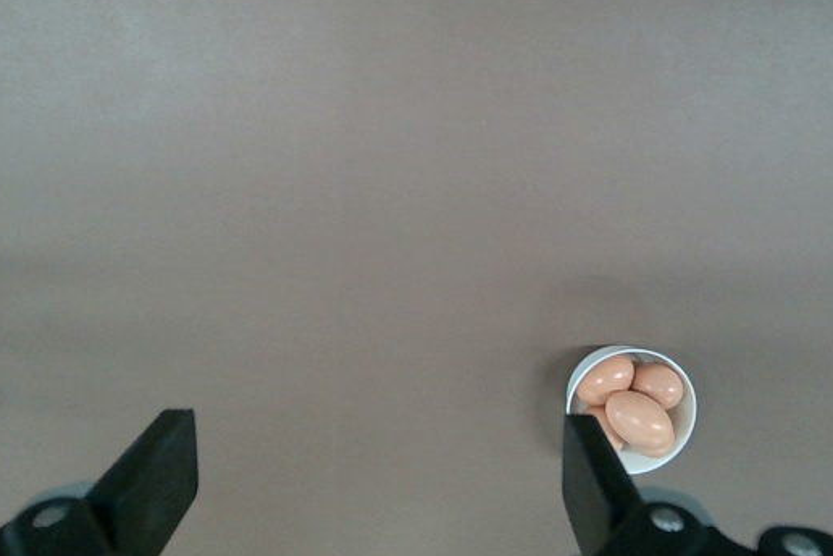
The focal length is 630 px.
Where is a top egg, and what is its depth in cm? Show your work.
Position in the image: (611, 375)
Edge pixels: (580, 397), (631, 363)
Apparent span = sqrt((631 - 580)^2 + (397 - 363)^2) = 61 px
Physical span: about 5.6 cm
Distance = focal length * physical span / apparent span = 630 * 5.6 / 61 = 57.8 cm
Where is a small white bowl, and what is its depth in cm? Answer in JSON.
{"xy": [683, 416], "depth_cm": 56.4}
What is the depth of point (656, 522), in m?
0.103
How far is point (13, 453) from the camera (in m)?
0.602
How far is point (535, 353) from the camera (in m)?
0.602
